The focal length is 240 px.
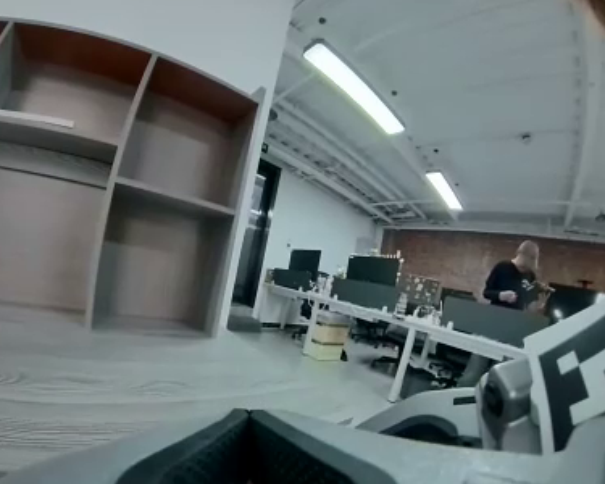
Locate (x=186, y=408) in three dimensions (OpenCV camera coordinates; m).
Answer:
(-0.113, 0.168, 0.189)

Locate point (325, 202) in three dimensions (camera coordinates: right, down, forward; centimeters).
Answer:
(42.2, -73.4, 465.4)

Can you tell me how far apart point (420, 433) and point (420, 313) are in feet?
7.520

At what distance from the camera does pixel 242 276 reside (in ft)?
12.055

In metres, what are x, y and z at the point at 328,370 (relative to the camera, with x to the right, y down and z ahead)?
(0.336, 1.413, 2.513)

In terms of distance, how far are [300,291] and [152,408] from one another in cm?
306.5

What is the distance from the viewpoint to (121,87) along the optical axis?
17.28 inches

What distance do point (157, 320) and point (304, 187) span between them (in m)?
4.045

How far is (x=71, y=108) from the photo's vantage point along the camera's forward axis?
0.365 m

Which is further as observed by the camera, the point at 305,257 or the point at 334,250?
the point at 334,250

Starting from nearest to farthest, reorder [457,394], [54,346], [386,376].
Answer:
[457,394]
[54,346]
[386,376]

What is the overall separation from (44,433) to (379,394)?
102.15 inches

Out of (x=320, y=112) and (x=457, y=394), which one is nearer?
(x=457, y=394)

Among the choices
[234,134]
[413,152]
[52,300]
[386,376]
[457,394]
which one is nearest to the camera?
[457,394]

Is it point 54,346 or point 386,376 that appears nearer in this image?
point 54,346

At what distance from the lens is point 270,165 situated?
3950mm

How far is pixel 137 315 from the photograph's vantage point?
1.505ft

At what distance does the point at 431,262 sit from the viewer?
198.31 inches

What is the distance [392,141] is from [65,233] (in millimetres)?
3220

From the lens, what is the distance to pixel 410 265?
209.49 inches

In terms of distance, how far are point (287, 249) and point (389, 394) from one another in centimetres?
269.9

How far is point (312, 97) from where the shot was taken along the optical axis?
2.662 metres

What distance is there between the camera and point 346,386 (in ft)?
7.035
